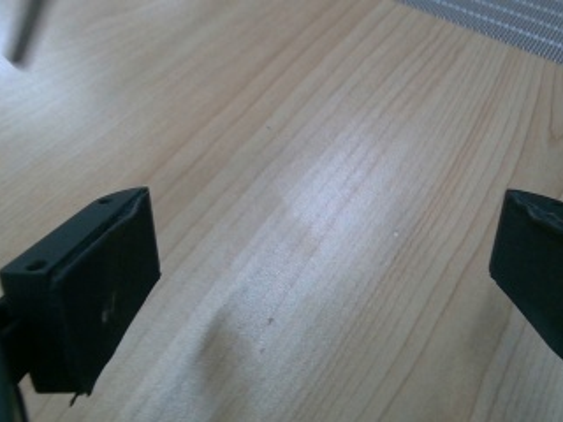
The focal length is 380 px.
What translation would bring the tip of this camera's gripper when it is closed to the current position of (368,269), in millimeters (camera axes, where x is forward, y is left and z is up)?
(25, -16, -19)

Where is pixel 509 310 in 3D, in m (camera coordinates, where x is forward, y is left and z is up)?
(0.124, -0.077, -0.034)

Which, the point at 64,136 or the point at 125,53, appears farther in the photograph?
the point at 125,53

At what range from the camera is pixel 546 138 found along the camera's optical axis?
0.16 m

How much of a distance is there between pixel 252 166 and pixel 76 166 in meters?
0.08

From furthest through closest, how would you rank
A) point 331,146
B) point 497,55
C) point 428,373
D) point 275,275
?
point 497,55 > point 331,146 > point 275,275 > point 428,373

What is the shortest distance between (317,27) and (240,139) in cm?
8.5

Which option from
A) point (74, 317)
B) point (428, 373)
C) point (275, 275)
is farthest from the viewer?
point (275, 275)

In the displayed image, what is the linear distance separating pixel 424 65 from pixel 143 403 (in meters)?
0.18

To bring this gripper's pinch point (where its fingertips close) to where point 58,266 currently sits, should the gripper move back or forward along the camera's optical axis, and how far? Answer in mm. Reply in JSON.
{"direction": "back", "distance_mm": 45}

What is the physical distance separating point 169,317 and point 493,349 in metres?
0.11

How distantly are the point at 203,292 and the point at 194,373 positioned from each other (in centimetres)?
2.7

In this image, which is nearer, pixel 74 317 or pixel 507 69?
pixel 74 317

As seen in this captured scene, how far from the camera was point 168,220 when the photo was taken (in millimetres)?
151

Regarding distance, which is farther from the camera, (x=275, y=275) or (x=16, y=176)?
(x=16, y=176)

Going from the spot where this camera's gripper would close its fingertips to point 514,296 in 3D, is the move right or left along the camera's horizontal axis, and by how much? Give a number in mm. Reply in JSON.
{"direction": "right", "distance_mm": 41}

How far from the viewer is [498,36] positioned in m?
0.19

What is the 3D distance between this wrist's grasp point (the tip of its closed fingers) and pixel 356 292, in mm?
35

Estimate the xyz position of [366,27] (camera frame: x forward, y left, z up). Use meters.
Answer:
(0.201, -0.046, 0.098)

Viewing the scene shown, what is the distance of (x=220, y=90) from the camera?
0.18m

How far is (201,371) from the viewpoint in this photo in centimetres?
12.3

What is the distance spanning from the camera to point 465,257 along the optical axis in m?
0.14

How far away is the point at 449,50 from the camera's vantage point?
7.41 inches

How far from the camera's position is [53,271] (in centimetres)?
6.4

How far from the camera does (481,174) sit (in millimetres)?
151

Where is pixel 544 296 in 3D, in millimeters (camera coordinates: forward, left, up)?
(79, -57, -18)
